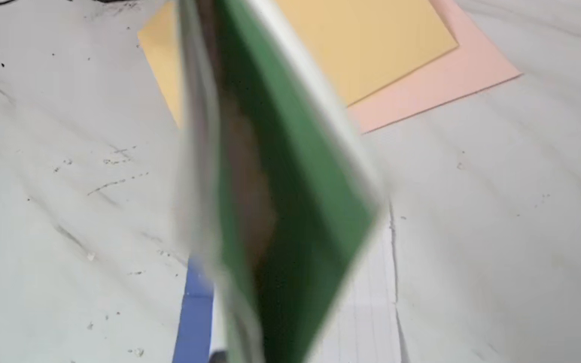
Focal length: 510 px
Quick one: depth of point column 536, row 165? Use mm. No need to be exact. Return JSON.
Answer: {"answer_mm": 340}
Of point column 121, row 315 and point column 496, row 71, which lies nearer to the camera? Return JSON.
Answer: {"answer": "point column 121, row 315"}
point column 546, row 324 further from lens than point column 421, row 178
Return JSON.
Answer: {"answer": false}
Can you estimate how far point column 421, row 178 is from point column 496, row 71? Use mm. No need to be exact. Return JSON.
Answer: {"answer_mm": 105}
What's the range from the camera to point column 520, row 189? Use mm. No need to be exact. Return JSON.
Answer: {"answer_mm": 334}
Tell me if point column 548, row 214 is beyond 200 millimeters from the camera. Return JSON.
Answer: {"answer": true}
What's the as-the-crow-flies distance from point column 121, row 315 to point column 520, row 189? Use mm. No need to be exact. Return JSON.
Answer: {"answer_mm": 259}
